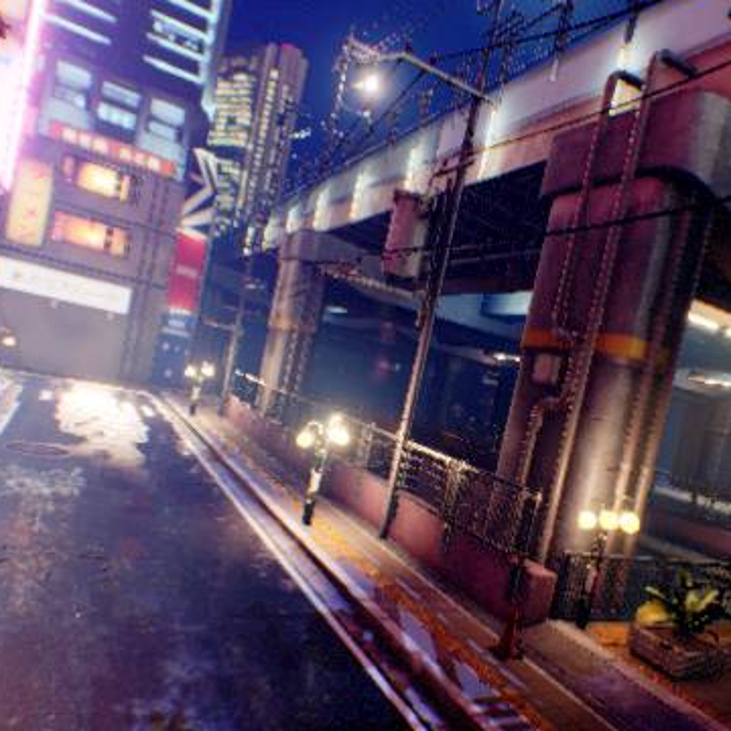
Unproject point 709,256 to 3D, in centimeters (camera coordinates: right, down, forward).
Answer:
(693, -219, 1238)

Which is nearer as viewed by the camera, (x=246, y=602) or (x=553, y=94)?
(x=246, y=602)

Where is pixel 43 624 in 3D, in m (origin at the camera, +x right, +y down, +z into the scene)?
(-3.71, 3.10, 8.13)

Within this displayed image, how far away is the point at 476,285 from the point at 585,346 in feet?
49.4

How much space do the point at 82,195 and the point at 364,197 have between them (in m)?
19.1

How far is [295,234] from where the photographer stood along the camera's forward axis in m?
32.4

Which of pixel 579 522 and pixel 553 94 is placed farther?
pixel 553 94

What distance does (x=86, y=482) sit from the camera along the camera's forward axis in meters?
15.5

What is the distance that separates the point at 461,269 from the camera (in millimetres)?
25655

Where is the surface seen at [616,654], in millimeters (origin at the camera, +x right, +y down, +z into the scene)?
(3723, 4299, 8779)

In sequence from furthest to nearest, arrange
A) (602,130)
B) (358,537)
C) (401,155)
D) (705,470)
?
(705,470)
(401,155)
(358,537)
(602,130)

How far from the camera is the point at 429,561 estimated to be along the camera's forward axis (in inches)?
489

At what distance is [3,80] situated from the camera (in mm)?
16524

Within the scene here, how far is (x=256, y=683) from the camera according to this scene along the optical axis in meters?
7.35

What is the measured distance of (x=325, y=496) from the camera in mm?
17573

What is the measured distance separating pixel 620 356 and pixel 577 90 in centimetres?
724

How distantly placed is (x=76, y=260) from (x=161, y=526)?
29.6 metres

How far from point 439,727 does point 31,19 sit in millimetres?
16994

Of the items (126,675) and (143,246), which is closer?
(126,675)

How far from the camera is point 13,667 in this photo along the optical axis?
23.2 feet

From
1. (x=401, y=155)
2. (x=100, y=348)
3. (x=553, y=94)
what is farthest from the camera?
(x=100, y=348)

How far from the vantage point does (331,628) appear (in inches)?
364

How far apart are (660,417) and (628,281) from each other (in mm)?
2491
